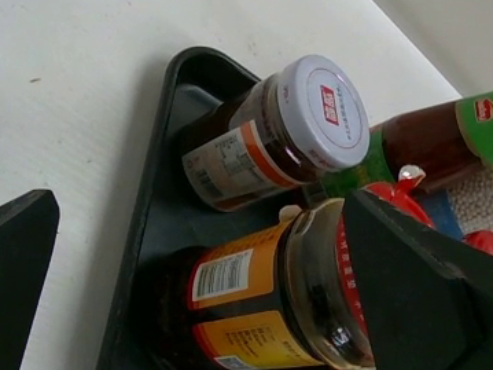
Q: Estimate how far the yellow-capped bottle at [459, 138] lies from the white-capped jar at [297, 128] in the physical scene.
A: 10.4 cm
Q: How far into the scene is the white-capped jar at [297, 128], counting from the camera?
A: 25.5 cm
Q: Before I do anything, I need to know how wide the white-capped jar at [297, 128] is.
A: 5.6 cm
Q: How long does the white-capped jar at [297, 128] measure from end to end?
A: 10.6 cm
